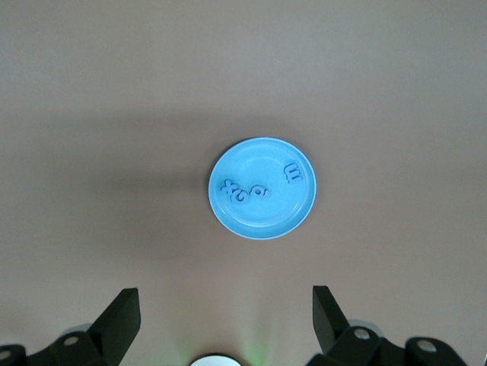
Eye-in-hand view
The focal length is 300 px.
Relative to the gripper, the blue plate at pixel (262,181) is on the right.
Ignoring sideways offset, the blue plate at pixel (262,181) is ahead of the fingertips along the approach axis by 0.393 m.
In the tool frame, the up-or-down offset from the tool line to the blue plate at pixel (262,181) is 0.020 m up.
